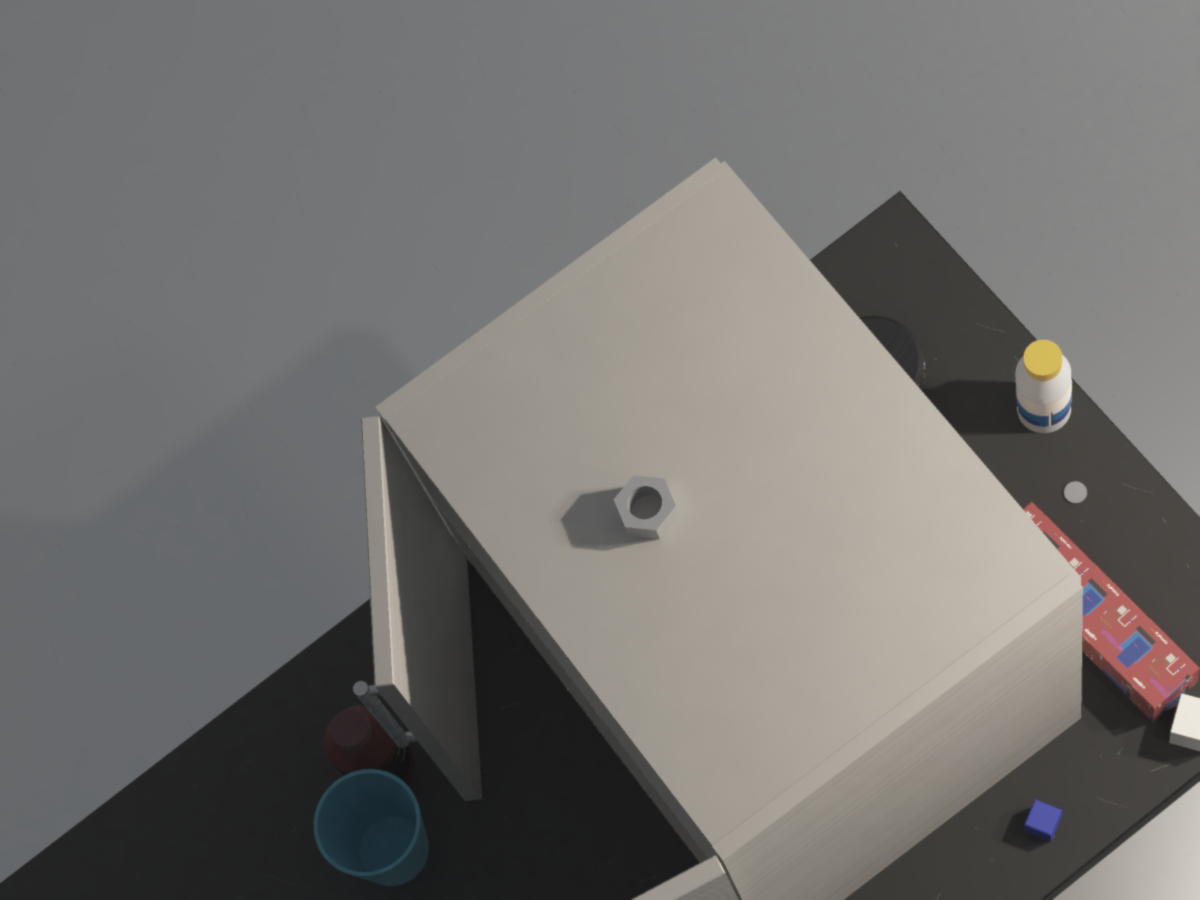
Give me the direct distance from the cup near (372,828) to the bottle near (365,745). Measure in meters. 0.11 m
For this image, determine the depth of the cup near (372,828). Measure in meters. 2.48 m
Distance of the block near (1042,820) from camera < 1 m? nope
Can you tell how far the bottle near (365,745) is from the camera in meters? 2.40 m
Compare the depth of pixel (865,521) and the coin near (1075,492); which is closer to the camera? pixel (865,521)
How far back from the lens is pixel (875,328) in meters? 2.53 m
ok so pixel (1138,639) and pixel (110,240), which one is further away from the camera in this shot pixel (110,240)
